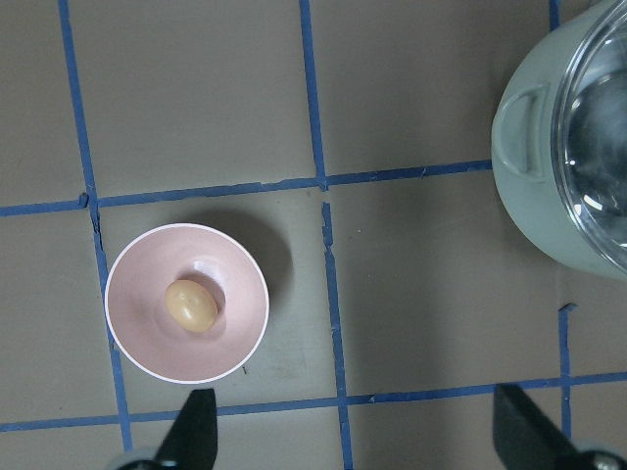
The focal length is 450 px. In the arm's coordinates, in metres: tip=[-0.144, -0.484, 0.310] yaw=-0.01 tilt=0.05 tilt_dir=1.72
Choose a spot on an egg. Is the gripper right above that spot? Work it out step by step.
Egg: at (191, 305)
Where the gripper would land: (332, 271)
Gap right in the picture ≈ -0.140 m
Gap up in the picture ≈ -0.026 m
Picture right, in the arm's axes = (cos(yaw), sin(yaw)) = (cos(-0.01), sin(-0.01)) = (1.000, -0.010)
Picture up, in the arm's axes = (-sin(yaw), cos(yaw)) = (0.010, 1.000)
Move = gap right · picture right + gap up · picture up = -0.140 · (1.000, -0.010) + (-0.026) · (0.010, 1.000) = (-0.140, -0.025) m
New position = tip + move = (-0.144, -0.484) + (-0.140, -0.025) = (-0.284, -0.509) m
Distance to move = √((-0.140)² + (-0.025)²) = 0.142 m
Lined up (within 0.02 m)? 0.142 ≥ 0.02, so no
